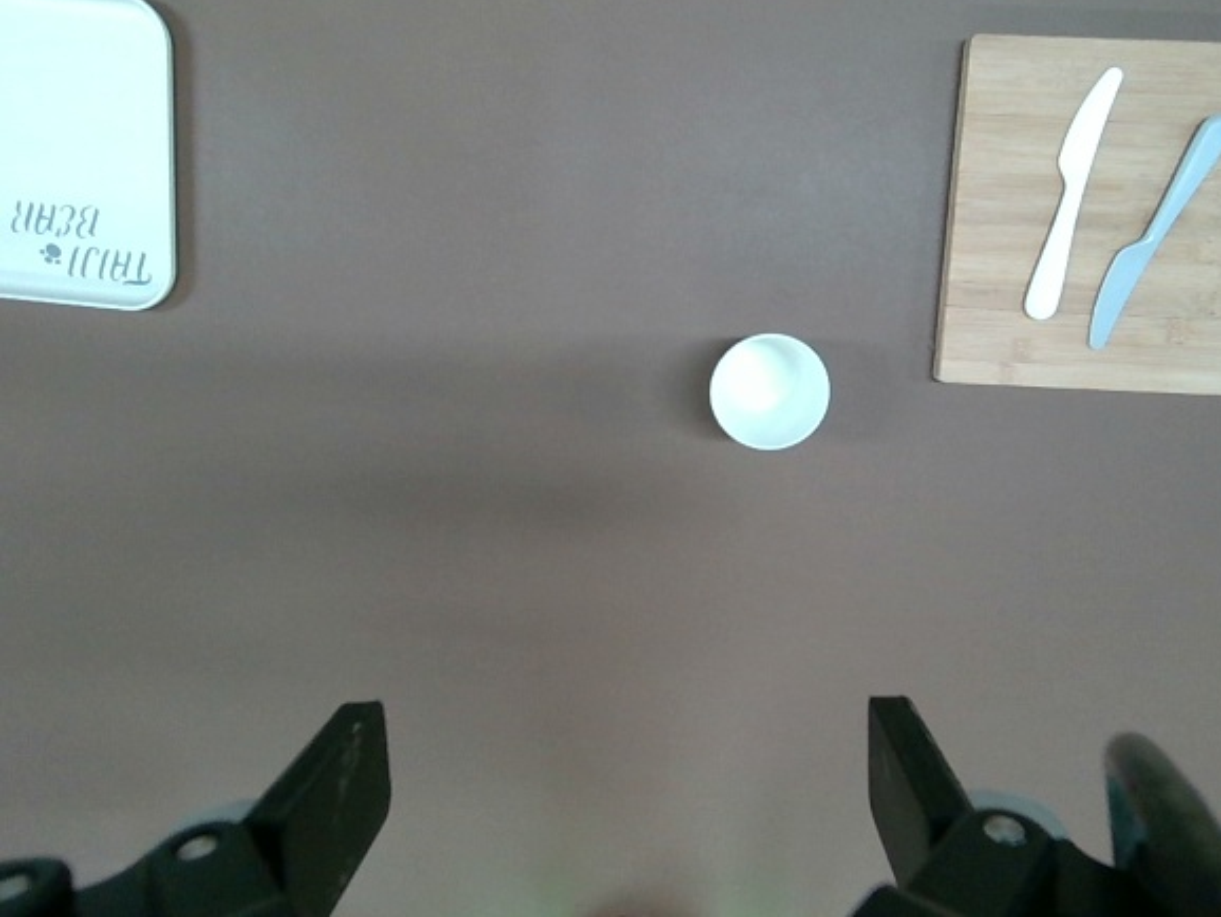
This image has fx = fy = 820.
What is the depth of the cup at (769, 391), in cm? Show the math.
True size ≈ 7.8 cm
Opposite edges: (769, 334), (769, 448)
Apparent size = 448 - 334 = 114 px
Distance = focal length × true size / apparent size = 820 × 7.8 / 114 = 56.1 cm
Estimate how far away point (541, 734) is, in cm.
66.7
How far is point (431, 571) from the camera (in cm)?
64.3
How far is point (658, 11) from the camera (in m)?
0.56
